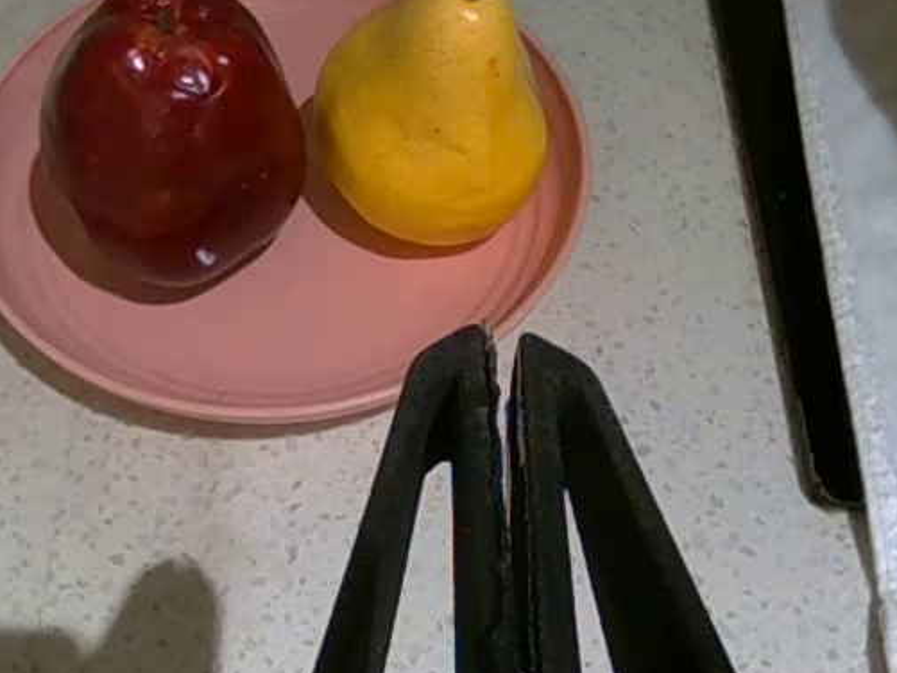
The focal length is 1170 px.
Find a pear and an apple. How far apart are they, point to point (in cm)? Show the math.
Pear: at (430, 117), depth ~ 32.0 cm
Apple: at (167, 126), depth ~ 30.3 cm
Gap in the image plane ~ 7.0 cm
Depth gap = 32.0 - 30.3 = 1.7 cm
Total distance = sqrt(gap in the image plane**2 + depth gap**2) = sqrt(7.0**2 + 1.7**2) = 7.2 cm
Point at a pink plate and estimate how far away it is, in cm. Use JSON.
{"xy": [278, 349], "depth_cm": 33.9}
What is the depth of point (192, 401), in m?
0.316
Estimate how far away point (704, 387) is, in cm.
33.7
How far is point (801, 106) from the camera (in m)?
0.384
